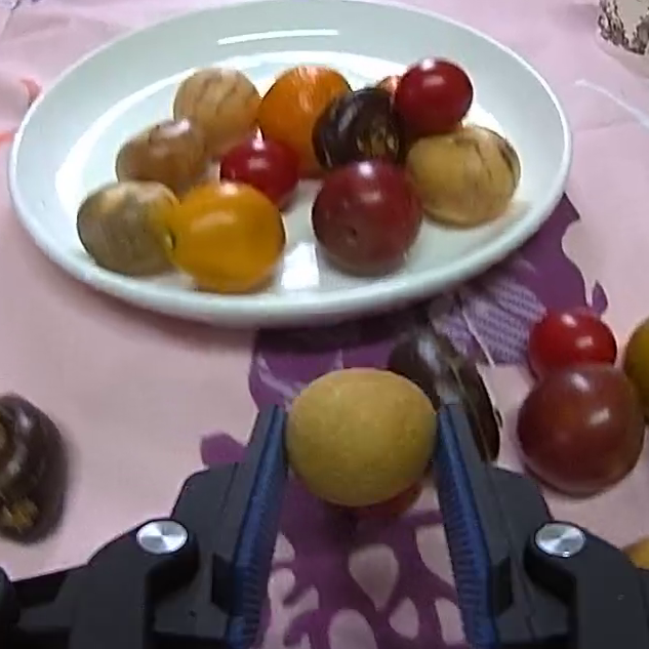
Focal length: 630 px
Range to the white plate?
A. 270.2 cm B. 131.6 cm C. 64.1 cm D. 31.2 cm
D. 31.2 cm
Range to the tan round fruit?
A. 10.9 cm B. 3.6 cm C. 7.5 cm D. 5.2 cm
A. 10.9 cm
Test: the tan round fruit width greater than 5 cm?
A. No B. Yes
A. No
